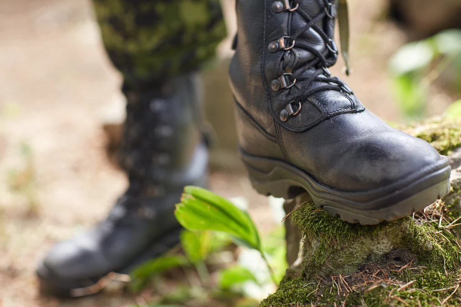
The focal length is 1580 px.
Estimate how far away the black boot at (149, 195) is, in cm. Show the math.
Edges: (191, 73), (87, 287)
Actual size ≈ 31.0 cm
Size in the image = √((191 − 87)² + (287 − 73)²) = 238 px
Distance = focal length × actual size / size in the image = 1580 × 31.0 / 238 = 205.8 cm
